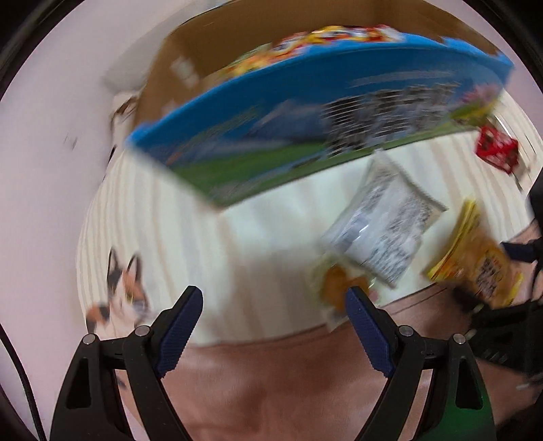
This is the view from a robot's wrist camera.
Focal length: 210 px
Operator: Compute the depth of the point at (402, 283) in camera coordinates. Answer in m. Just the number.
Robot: 0.145
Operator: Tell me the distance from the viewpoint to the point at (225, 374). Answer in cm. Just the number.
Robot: 18.4
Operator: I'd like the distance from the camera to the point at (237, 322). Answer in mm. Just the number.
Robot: 183
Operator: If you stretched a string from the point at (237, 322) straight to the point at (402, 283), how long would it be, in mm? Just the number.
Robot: 153
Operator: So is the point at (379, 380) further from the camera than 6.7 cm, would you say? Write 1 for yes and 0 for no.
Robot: 1
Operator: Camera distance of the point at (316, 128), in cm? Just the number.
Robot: 11.7
